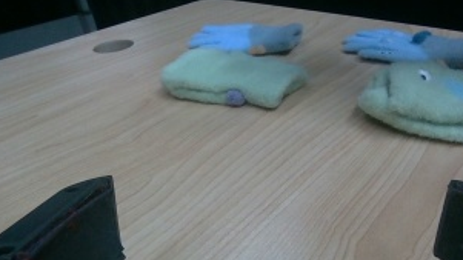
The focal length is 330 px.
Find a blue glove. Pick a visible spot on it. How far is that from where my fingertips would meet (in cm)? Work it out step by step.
Where the fingertips would meet: pixel (276, 199), depth: about 11.2 cm
Blue glove: pixel (256, 39), depth: about 35.6 cm
Forward = object depth - fingertip depth = 35.6 - 11.2 = 24.4 cm
Right of the fingertips: about 0.2 cm
Down from the fingertips: about -15.7 cm
Distance = sqrt(forward^2 + right^2 + down^2) = sqrt(24.4^2 + 0.2^2 + (-15.7)^2) = 29.0 cm
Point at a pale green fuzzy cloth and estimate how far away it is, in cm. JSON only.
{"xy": [428, 99], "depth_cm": 21.0}
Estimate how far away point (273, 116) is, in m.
0.255
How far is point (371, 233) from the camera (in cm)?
16.2
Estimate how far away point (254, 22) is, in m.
0.454
